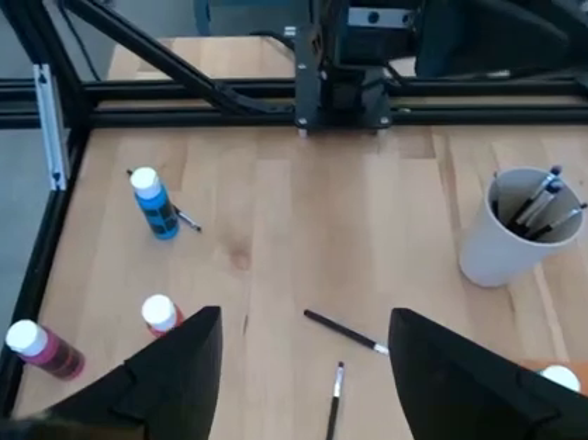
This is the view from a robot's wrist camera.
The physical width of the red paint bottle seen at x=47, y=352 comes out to three centimetres.
